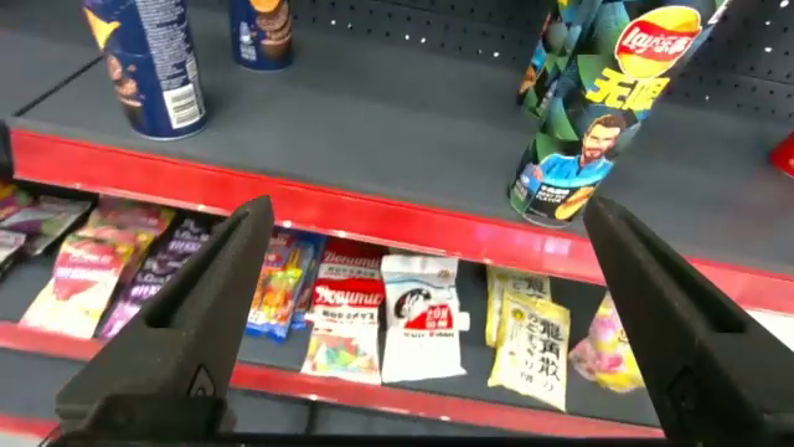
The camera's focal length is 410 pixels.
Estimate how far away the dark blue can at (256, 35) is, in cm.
42.4
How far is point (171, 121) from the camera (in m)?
0.336
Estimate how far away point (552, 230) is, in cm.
34.2
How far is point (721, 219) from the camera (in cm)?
40.2
